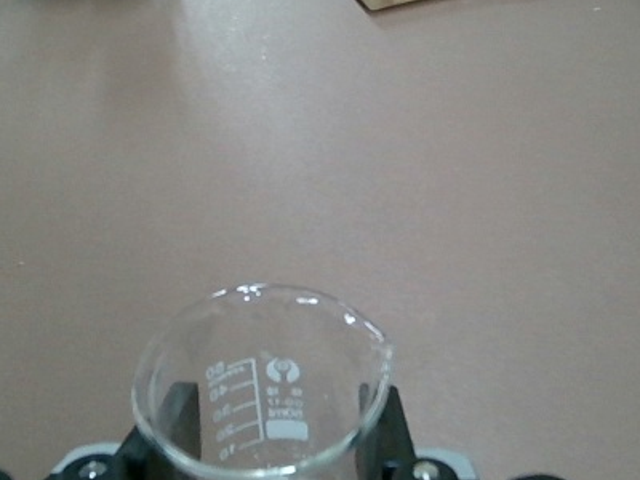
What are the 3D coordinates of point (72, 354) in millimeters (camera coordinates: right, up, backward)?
(-89, -41, -227)

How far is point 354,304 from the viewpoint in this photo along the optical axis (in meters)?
0.23

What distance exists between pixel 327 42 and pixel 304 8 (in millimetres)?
49

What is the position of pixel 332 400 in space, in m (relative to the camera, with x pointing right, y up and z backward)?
(0.003, -0.042, -0.166)

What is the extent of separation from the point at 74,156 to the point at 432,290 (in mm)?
193

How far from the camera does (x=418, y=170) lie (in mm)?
278

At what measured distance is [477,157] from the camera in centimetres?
28.1

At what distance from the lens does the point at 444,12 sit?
0.38 metres

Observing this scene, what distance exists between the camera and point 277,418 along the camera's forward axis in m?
0.17

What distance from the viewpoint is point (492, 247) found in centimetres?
24.4

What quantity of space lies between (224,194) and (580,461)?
0.17m

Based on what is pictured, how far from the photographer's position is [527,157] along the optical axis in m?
0.28

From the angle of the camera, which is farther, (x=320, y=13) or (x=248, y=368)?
(x=320, y=13)

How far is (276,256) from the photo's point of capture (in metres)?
0.25

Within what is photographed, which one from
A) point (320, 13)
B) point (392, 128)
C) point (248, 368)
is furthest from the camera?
point (320, 13)

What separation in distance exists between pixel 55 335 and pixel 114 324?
0.073 ft

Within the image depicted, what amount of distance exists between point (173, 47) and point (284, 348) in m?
0.27

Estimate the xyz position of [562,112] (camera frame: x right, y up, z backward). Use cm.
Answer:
(11.9, 6.2, -29.7)

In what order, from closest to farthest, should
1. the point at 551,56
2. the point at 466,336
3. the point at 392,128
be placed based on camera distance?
the point at 466,336
the point at 392,128
the point at 551,56

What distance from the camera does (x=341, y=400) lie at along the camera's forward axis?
16.4cm

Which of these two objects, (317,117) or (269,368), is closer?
(269,368)

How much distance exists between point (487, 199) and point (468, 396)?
9.3 cm

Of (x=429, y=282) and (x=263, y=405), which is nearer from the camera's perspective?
(x=263, y=405)
